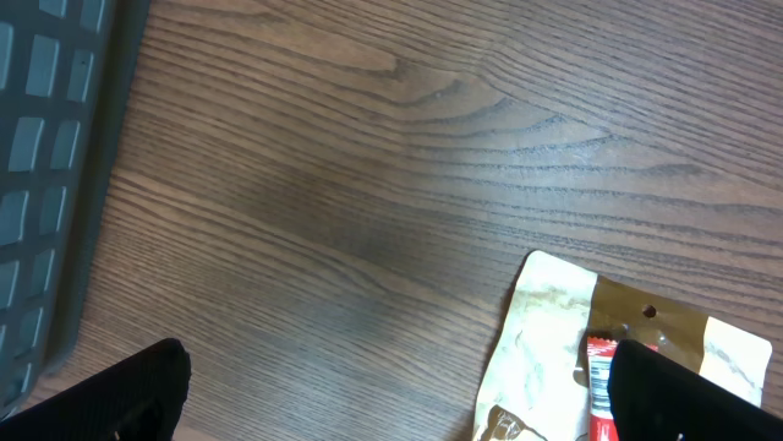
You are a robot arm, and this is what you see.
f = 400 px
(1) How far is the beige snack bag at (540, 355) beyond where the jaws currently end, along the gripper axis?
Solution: 4.5 in
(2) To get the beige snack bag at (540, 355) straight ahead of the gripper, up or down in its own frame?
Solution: down
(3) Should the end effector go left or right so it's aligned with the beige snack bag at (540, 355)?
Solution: right
